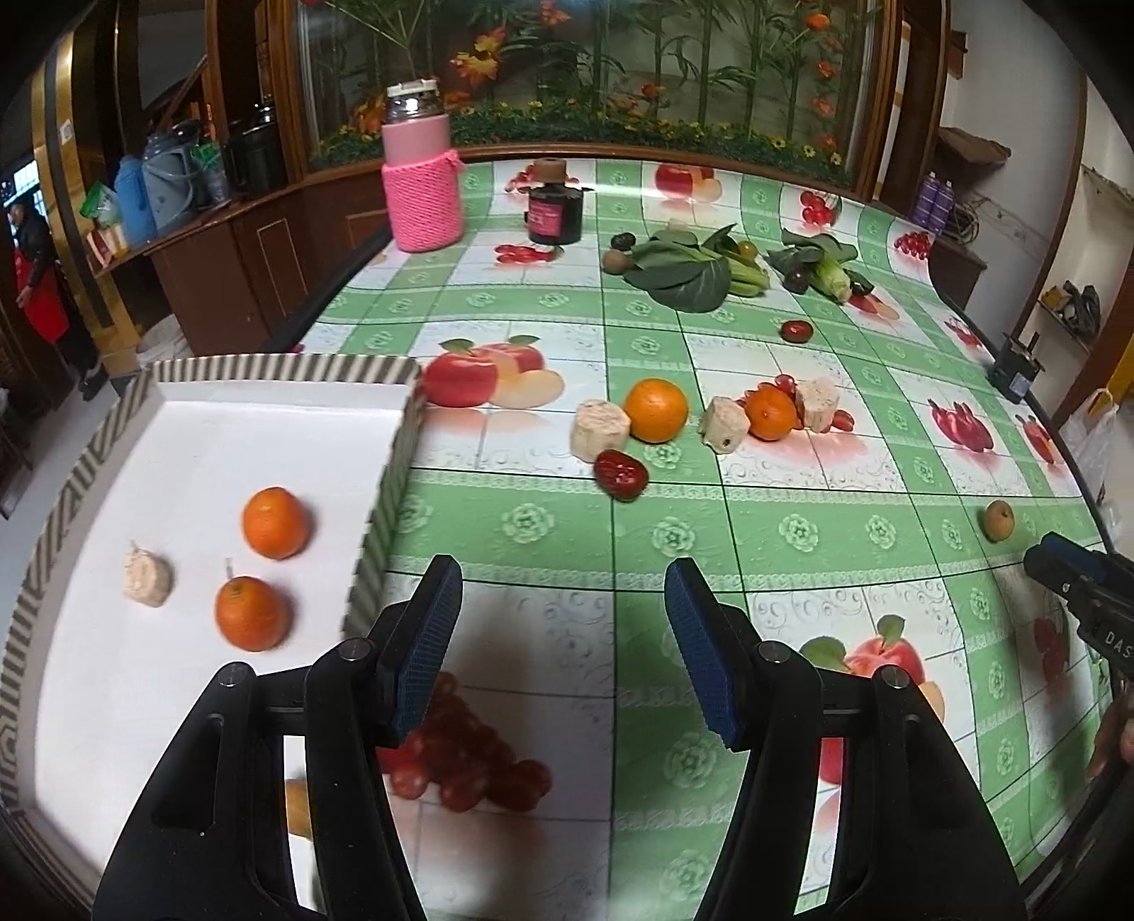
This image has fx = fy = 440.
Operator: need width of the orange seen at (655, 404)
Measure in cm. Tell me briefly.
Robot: Somewhere near 3.1 cm.
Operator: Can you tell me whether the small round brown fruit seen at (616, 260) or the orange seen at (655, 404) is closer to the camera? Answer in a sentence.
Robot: The closer one is the orange.
